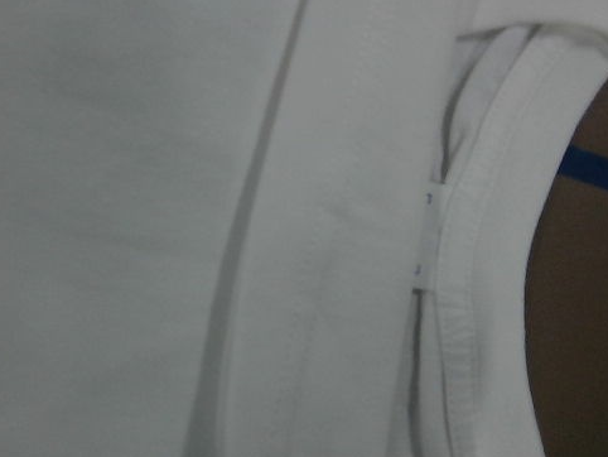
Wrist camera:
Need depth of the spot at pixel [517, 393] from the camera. Around 16cm.
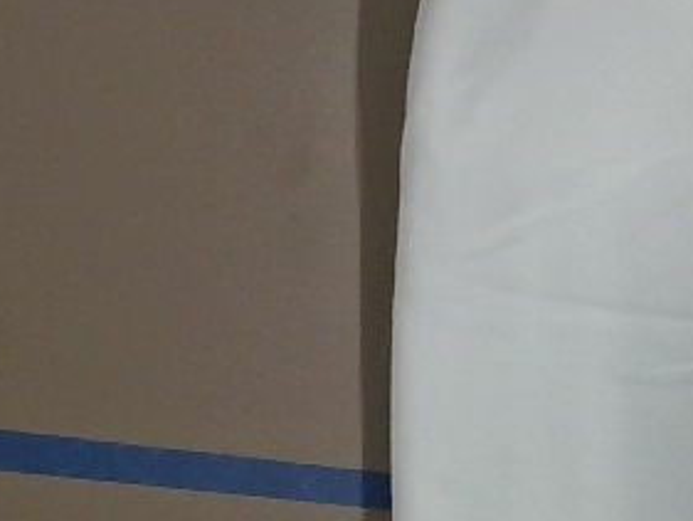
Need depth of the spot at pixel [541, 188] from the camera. Around 34cm.
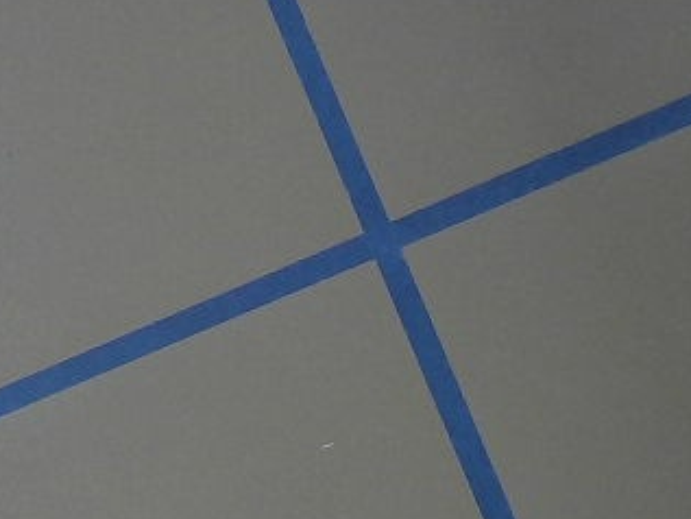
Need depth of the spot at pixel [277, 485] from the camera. Around 35cm.
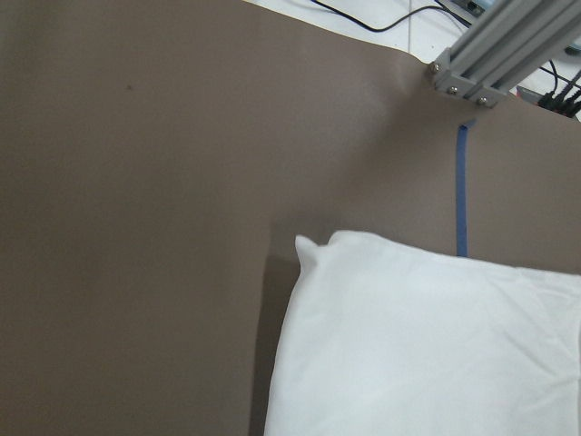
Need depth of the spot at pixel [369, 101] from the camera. Around 36cm.
